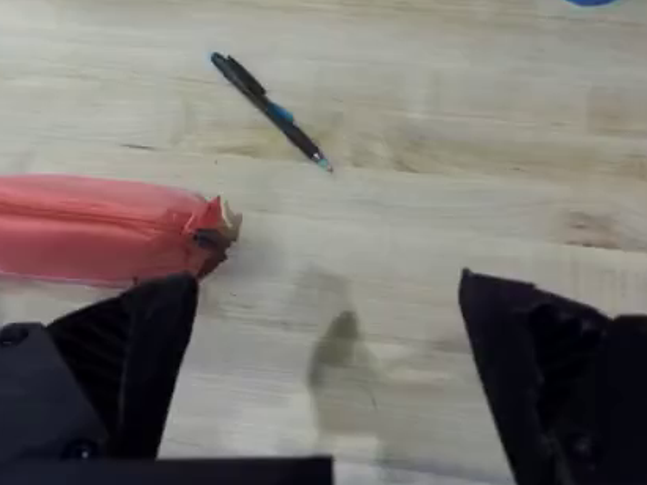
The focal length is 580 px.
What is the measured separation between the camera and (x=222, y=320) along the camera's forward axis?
45.2 centimetres

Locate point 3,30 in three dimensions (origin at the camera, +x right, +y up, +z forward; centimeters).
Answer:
(-29.1, 19.3, 52.6)

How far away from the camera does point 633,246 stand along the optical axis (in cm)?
43.2

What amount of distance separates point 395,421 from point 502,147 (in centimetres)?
22.8

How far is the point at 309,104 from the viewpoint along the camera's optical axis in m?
0.481

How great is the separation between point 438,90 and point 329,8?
120 millimetres

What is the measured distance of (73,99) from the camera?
50.4 centimetres

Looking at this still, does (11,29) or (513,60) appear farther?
(11,29)

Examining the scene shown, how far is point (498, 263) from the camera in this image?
439mm

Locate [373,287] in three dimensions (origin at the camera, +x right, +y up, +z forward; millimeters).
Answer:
(39, -35, 445)

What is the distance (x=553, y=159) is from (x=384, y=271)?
15.9 centimetres

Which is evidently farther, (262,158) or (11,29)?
(11,29)

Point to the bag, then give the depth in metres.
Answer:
(51, 229), 0.394 metres

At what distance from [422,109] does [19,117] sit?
34.9 centimetres

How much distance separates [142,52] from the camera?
50.7 centimetres

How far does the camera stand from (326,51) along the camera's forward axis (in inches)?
19.27

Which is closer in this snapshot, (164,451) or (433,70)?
(164,451)

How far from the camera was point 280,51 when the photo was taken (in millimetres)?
494
